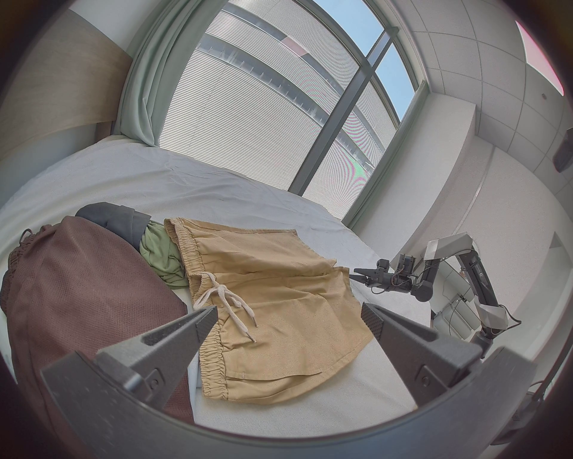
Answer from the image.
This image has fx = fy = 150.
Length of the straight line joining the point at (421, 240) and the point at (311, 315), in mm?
2566 mm.
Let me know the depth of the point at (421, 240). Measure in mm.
1885 mm.
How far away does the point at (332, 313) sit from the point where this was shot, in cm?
32.4 cm.
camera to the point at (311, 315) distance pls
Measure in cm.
30.4 cm.
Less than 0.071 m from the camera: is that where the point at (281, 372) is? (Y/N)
N.
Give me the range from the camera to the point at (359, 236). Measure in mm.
2097 mm.
